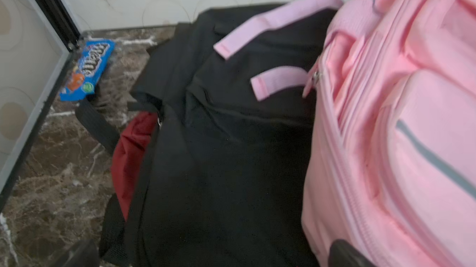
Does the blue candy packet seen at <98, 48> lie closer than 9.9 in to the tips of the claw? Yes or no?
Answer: no
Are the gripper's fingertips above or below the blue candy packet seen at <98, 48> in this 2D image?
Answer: below
